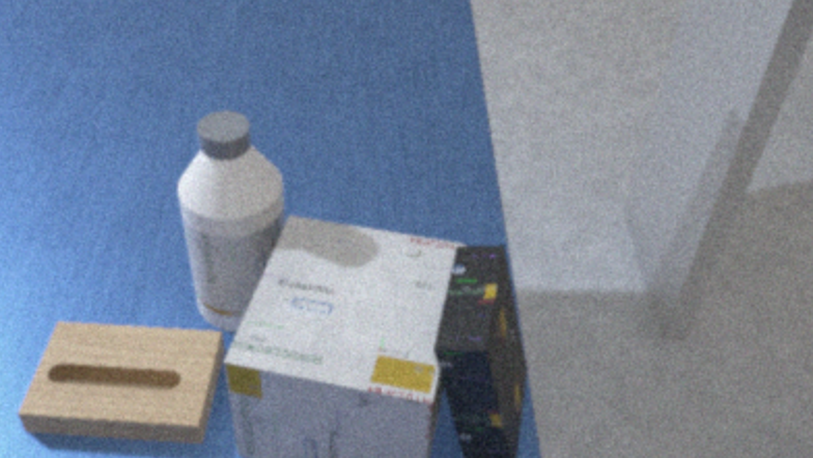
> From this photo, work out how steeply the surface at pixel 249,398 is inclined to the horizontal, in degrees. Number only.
90
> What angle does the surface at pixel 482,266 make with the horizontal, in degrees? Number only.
15
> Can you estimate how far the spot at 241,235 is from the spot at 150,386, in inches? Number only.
4.4
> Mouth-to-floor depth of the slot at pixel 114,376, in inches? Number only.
0.6
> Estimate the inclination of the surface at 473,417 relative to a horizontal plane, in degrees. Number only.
90
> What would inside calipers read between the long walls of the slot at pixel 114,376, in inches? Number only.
0.6
